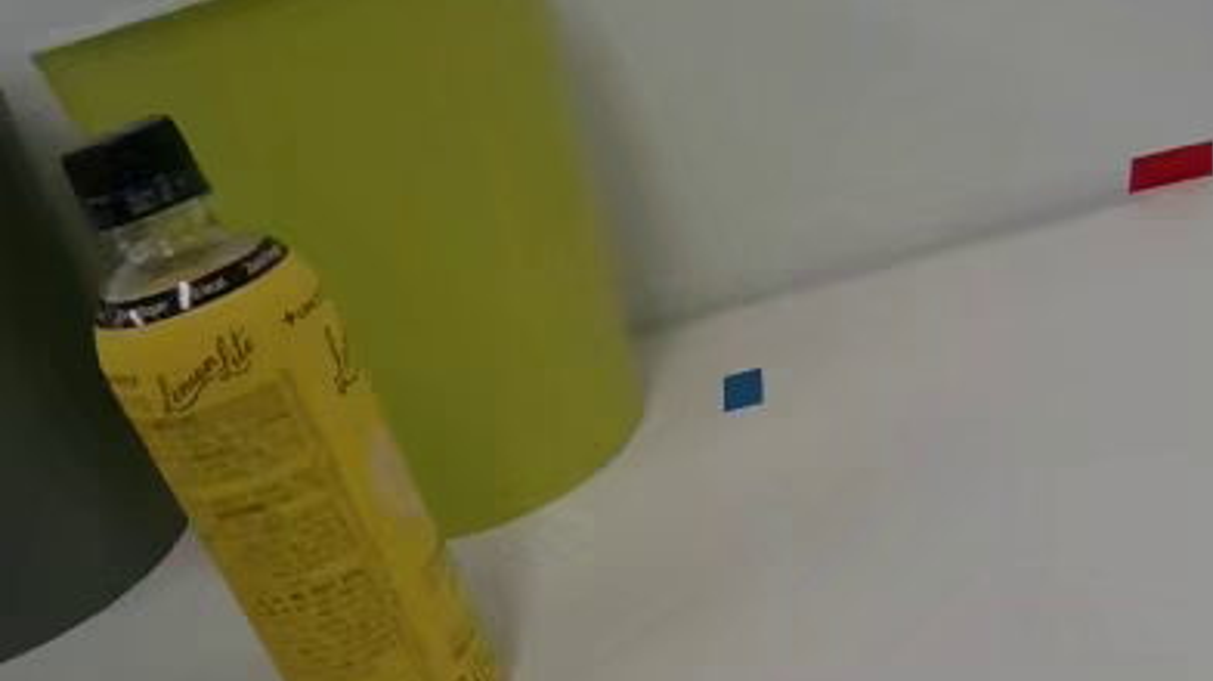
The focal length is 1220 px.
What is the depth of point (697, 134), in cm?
61.0
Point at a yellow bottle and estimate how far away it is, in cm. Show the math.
Location: (286, 484)
Opposite edges: (176, 497), (372, 399)
Size in pixels = sqrt((372 - 176)**2 + (497 - 399)**2) = 219 px
Physical size ~ 6.0 cm
Distance = focal length * physical size / size in pixels = 1220 * 6.0 / 219 = 33.4 cm
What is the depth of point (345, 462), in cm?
34.4
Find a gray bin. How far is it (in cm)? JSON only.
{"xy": [51, 496], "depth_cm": 52.0}
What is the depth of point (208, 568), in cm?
55.5
